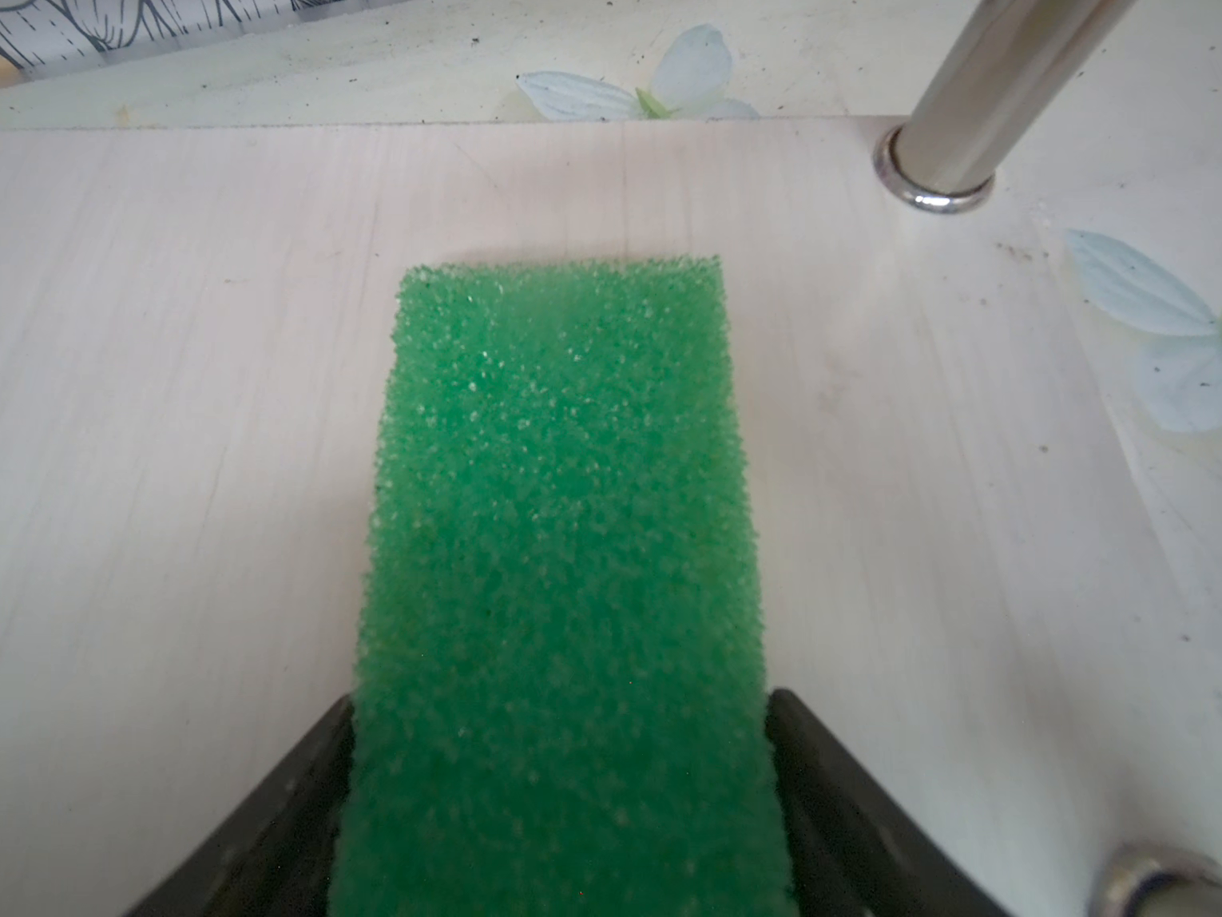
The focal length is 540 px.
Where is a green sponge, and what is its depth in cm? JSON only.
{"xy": [564, 772], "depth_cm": 7.9}
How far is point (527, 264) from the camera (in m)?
0.139
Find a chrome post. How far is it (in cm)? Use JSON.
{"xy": [1053, 3], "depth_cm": 10.4}
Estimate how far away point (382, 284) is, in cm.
13.8
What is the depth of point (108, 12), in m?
0.293
